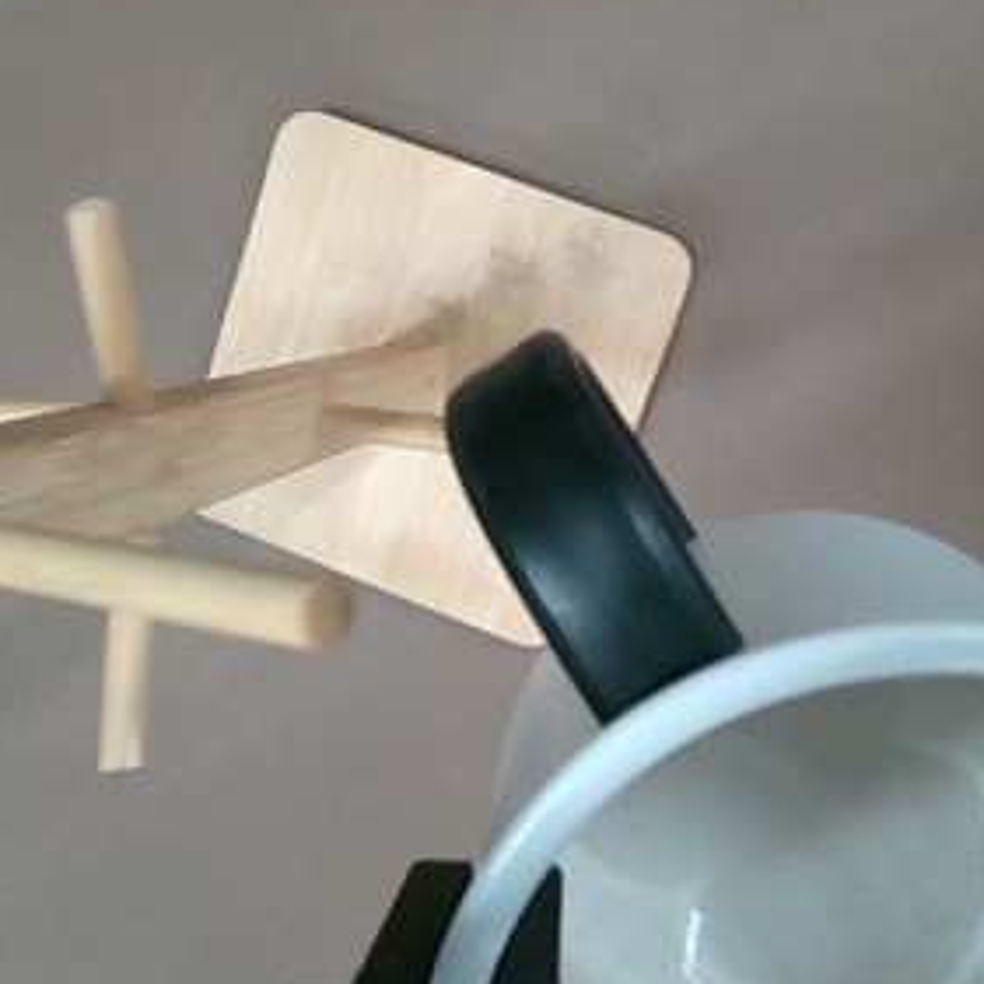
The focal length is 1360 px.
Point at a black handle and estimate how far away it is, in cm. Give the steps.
Position in the image: (590, 530)
Edges: (491, 366), (674, 677)
Size in the image = √((674 - 491)² + (677 - 366)²) = 361 px
Real size ≈ 3.5 cm
Depth = focal length × real size / size in the image = 1360 × 3.5 / 361 = 13.2 cm
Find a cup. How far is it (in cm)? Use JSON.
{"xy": [863, 810], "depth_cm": 19.5}
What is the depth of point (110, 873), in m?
0.572
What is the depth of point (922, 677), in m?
0.192
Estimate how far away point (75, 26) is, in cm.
51.7
